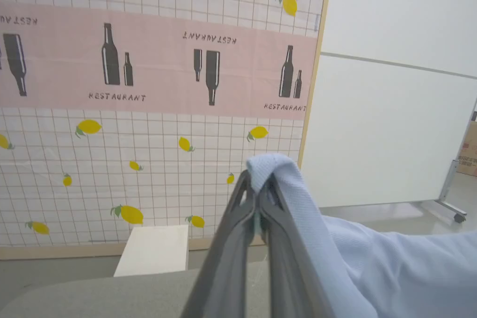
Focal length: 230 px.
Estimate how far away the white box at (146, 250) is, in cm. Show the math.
Actual size ≈ 22.8 cm
Edge pixels: (123, 251), (188, 249)
Apparent size = √((188 - 123)² + (251 - 249)²) = 65 px
Depth = focal length × actual size / apparent size = 230 × 22.8 / 65 = 80.7 cm
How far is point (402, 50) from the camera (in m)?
1.09
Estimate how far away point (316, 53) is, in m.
0.83
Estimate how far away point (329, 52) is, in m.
1.01
